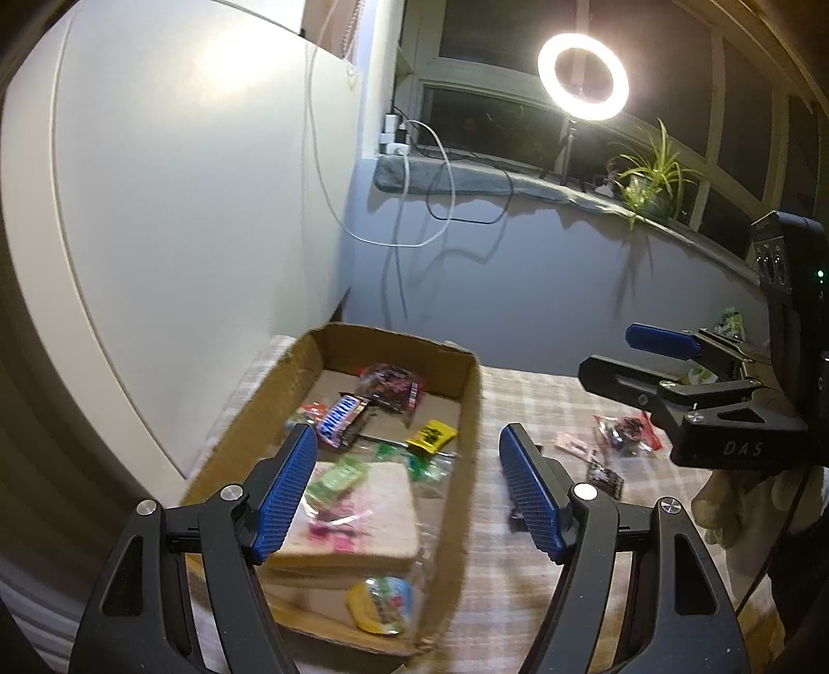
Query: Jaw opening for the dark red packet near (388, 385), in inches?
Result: 2.4 inches
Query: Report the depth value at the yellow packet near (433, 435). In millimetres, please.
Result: 273 millimetres
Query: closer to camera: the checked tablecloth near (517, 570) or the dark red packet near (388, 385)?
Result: the checked tablecloth
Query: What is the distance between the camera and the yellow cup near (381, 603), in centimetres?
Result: 14.8 centimetres
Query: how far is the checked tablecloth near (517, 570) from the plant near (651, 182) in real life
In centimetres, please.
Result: 82.9 centimetres
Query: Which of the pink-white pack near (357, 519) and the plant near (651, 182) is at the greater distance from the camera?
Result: the plant
